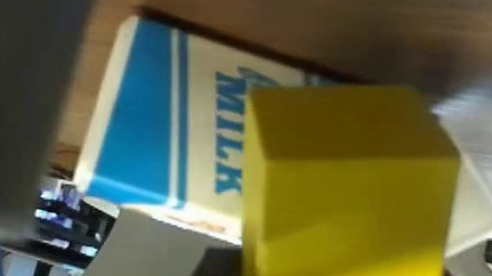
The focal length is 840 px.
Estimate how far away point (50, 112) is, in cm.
7.2
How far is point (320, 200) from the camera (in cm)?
13.4
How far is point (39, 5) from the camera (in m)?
0.067
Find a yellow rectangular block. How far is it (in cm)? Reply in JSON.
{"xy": [352, 273], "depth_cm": 13.9}
